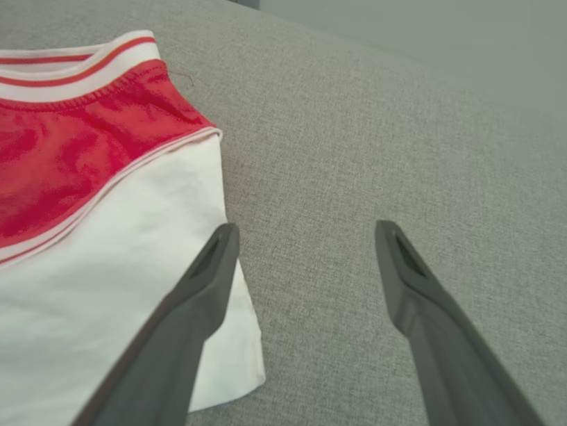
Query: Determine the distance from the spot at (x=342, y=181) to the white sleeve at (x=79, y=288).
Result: 6.1 in.
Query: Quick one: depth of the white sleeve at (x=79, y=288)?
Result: 5.4 in.
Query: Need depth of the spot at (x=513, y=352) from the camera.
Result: 7.4 in.
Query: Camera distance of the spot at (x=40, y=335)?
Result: 5.3 in.
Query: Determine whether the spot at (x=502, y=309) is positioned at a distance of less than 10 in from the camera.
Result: Yep.
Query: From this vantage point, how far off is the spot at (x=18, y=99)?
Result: 7.2 in.
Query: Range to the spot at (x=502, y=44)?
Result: 22.2 in.
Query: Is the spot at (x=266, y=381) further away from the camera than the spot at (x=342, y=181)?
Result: Nope.
